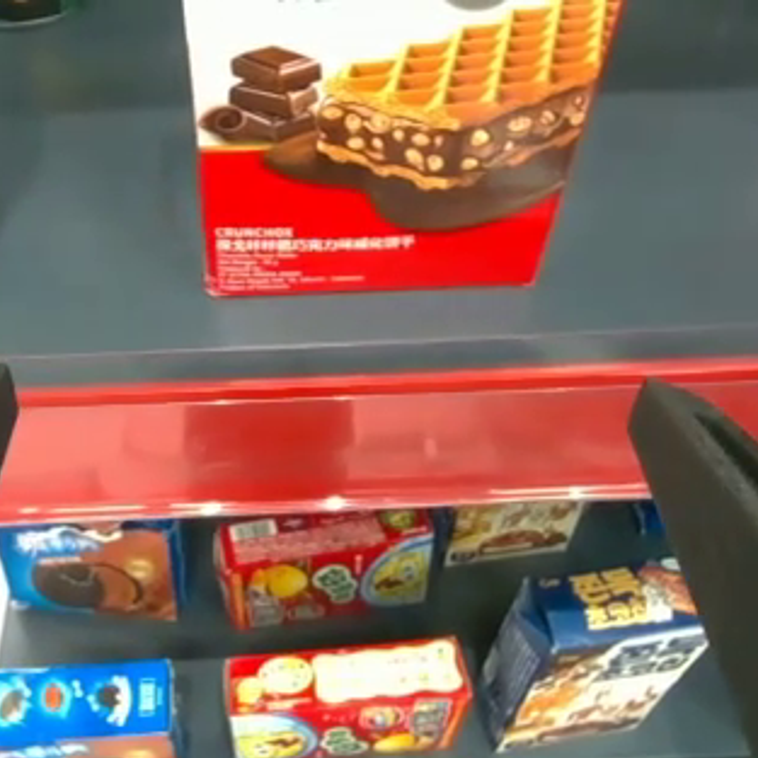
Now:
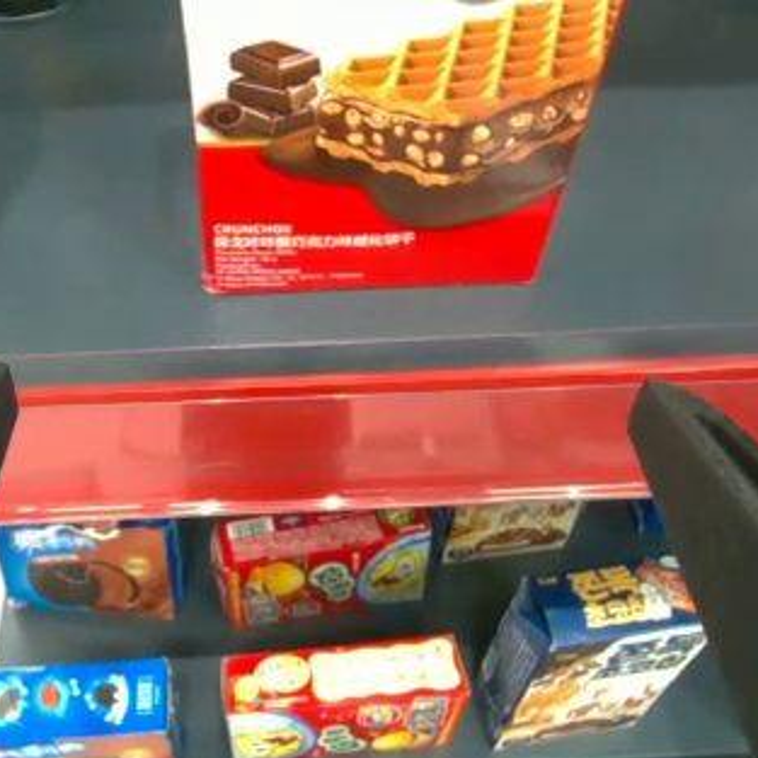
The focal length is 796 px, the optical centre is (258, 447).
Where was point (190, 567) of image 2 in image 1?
[192, 570]
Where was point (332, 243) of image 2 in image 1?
[333, 246]
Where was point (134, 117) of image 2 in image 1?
[135, 121]
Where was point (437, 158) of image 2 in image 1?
[436, 162]
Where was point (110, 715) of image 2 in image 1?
[112, 716]
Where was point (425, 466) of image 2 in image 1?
[427, 467]
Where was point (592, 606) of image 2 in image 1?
[593, 608]
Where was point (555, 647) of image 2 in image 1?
[557, 649]
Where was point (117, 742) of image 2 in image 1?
[120, 743]
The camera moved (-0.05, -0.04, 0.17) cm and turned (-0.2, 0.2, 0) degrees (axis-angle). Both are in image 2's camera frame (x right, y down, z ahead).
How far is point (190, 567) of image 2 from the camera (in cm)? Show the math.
Match in image 1: (192, 570)
Lens distortion: small
With the camera's turn undone = (192, 570) rotated by (0.2, -0.2, 0) degrees = (189, 567)
Disparity in x = 189 - 190 = -1 px, too small to triangulate
Estimated depth: about 58.9 cm
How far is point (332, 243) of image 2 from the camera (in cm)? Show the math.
Match in image 1: (333, 246)
Lens distortion: small
With the camera's turn undone = (333, 246) rotated by (0.2, -0.2, 0) degrees = (330, 243)
Disparity in x = 330 - 332 = -2 px, too small to triangulate
Estimated depth: about 21.2 cm
